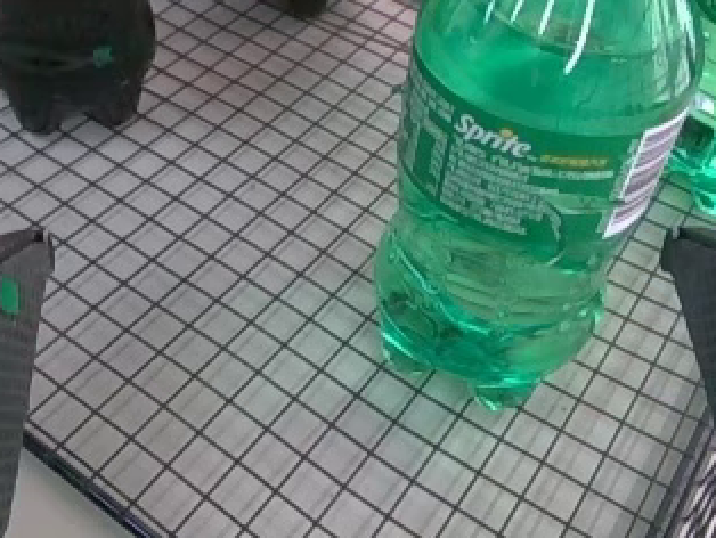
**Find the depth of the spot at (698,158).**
0.316 metres from the camera.

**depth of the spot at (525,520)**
That's 0.244 metres.

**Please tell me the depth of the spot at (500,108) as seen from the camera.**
The depth is 0.187 metres.

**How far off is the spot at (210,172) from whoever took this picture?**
That's 0.310 metres.

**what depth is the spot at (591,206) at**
About 0.202 metres from the camera.

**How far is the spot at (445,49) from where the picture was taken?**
It's about 0.191 metres away.

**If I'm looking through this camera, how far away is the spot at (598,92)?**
The depth is 0.184 metres.

